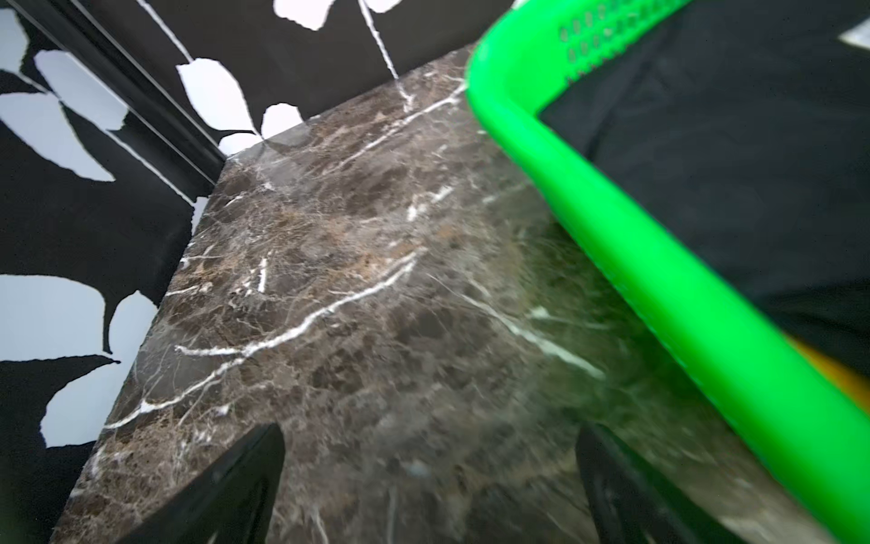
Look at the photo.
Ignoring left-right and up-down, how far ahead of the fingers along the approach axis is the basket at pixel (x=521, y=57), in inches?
4.9
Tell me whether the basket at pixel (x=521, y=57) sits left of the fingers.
no
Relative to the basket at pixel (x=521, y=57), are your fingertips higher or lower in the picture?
lower
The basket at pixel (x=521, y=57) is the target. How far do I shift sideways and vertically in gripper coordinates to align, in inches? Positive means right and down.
[1.9, -4.2]
